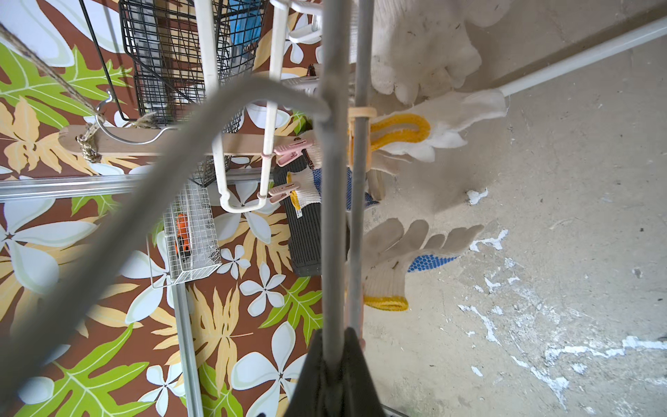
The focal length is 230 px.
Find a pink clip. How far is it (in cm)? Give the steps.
Location: (279, 193)
Edge pixels: (271, 196), (299, 183)
Apparent size = sqrt((299 - 271)**2 + (196 - 183)**2) = 31 px
Physical size ~ 5.4 cm
Distance = focal length * physical size / apparent size = 230 * 5.4 / 31 = 40.1 cm
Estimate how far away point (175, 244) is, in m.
0.580
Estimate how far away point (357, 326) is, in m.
0.131
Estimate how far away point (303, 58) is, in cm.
48.7
